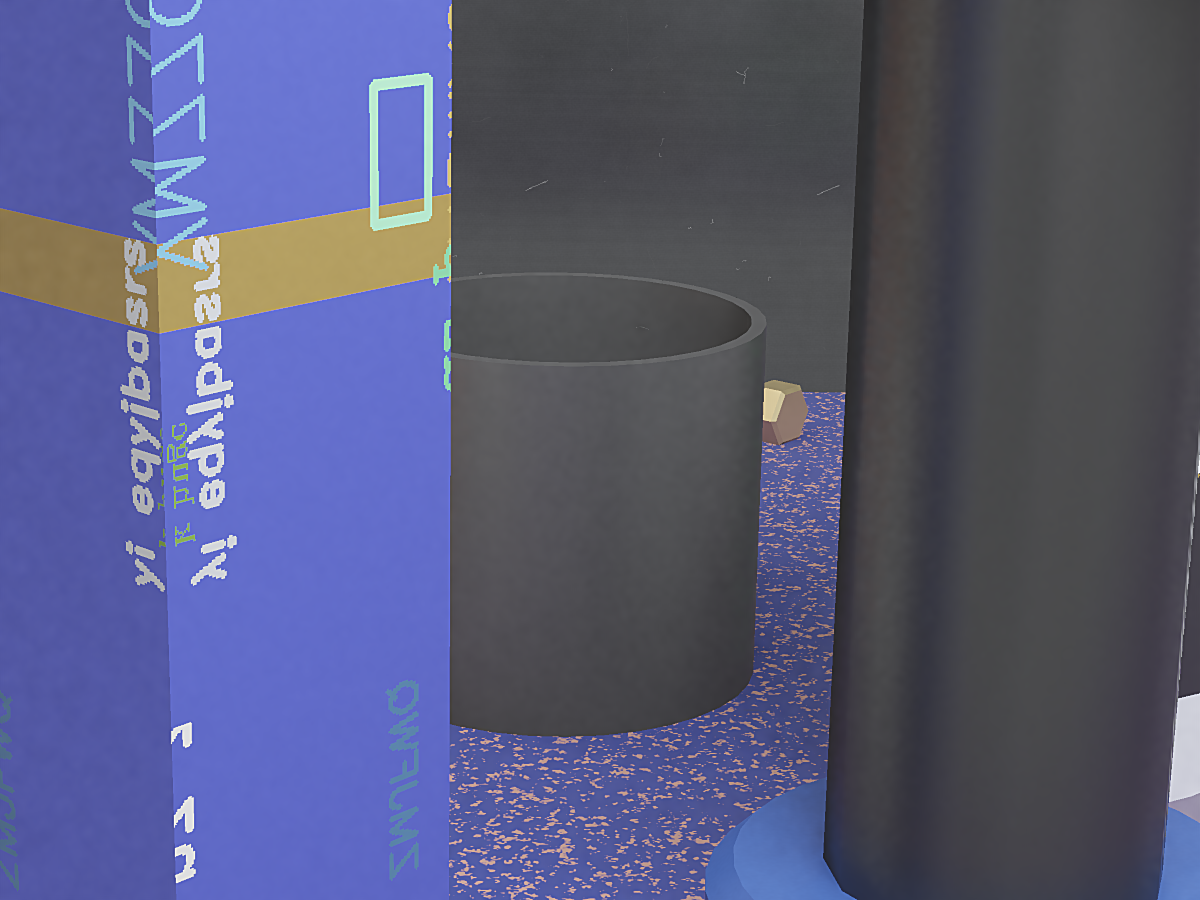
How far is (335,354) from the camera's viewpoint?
266 mm

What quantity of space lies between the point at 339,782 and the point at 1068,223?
0.378 feet

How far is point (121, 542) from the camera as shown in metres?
0.26

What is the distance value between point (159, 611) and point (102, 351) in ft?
0.09

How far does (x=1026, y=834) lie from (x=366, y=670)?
0.349ft

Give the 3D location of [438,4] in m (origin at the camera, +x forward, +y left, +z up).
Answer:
(0.267, 0.017, 0.047)

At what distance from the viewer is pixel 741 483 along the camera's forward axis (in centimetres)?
50.8

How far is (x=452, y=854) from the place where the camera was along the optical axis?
448 mm

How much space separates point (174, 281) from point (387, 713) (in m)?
0.06

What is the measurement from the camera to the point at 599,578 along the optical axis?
1.613 ft

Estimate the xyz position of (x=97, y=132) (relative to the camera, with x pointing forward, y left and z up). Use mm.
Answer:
(248, 49, 31)

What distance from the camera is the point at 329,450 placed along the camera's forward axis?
26.8cm

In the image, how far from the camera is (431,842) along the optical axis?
0.961 feet

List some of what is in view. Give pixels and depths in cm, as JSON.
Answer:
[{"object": "mug", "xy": [601, 501], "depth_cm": 48.7}]

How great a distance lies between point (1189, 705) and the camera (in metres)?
0.43

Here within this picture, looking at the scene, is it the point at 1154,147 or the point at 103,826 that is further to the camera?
the point at 1154,147

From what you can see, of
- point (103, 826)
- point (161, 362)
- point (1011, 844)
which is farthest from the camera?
point (1011, 844)

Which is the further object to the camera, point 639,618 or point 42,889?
point 639,618
